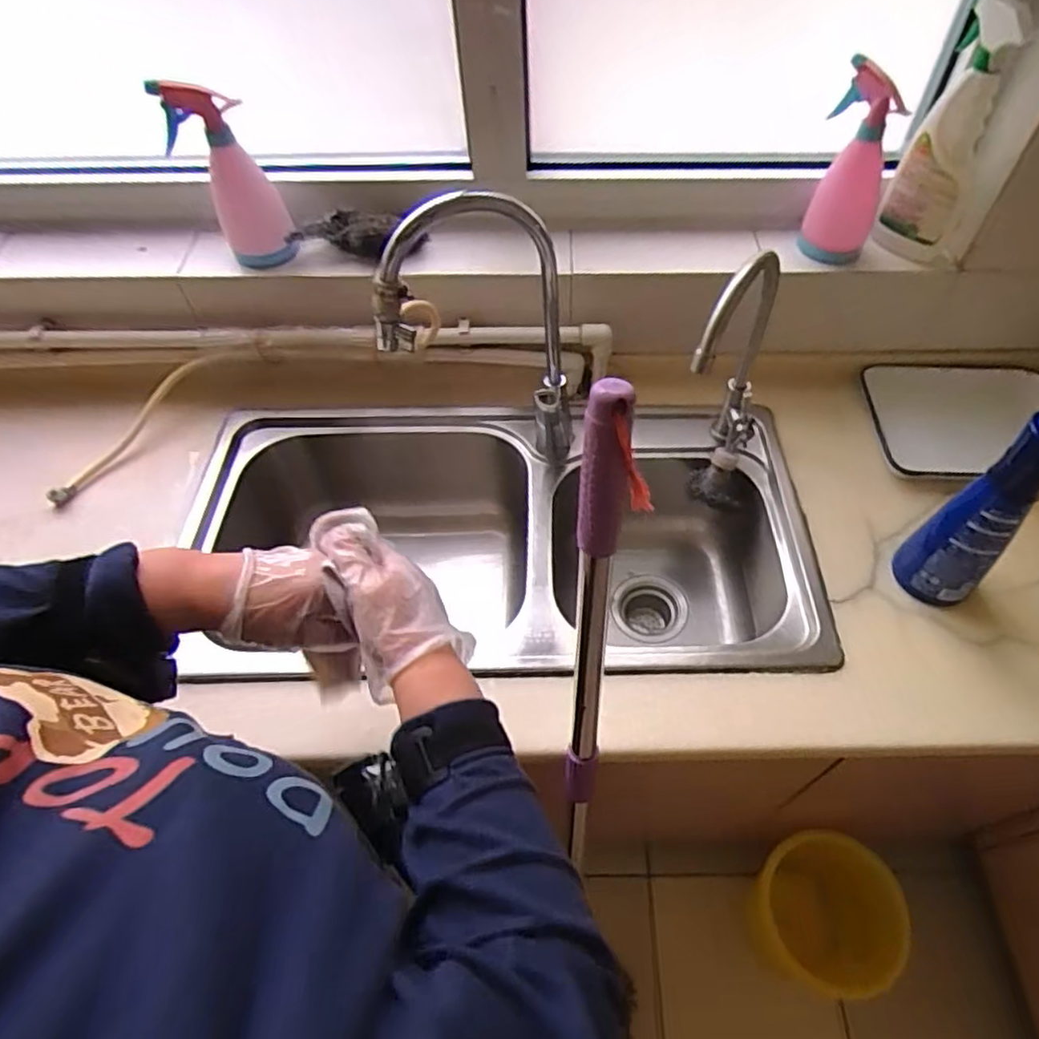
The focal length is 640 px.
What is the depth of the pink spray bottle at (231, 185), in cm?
76.0
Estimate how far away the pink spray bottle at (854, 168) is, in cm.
79.6
